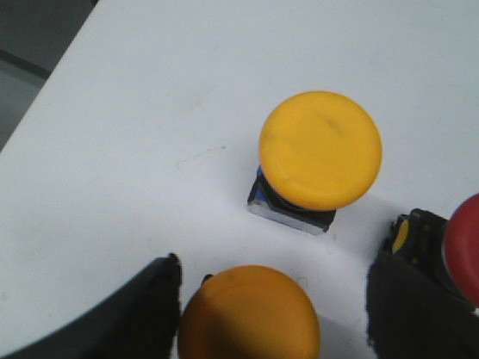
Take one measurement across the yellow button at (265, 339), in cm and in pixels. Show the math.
Physical size: about 3.8 cm
Opposite edges: (177, 339), (320, 339)
Size in the image = 320 - 177 = 143 px
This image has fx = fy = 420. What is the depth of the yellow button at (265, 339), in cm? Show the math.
Depth = focal length * physical size / size in the image = 420 * 3.8 / 143 = 11.2 cm
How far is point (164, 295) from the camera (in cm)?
10.5
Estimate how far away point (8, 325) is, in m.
0.18
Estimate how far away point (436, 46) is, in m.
0.23
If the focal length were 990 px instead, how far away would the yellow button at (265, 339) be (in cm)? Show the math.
Depth = focal length * physical size / size in the image = 990 * 3.8 / 143 = 26.3 cm
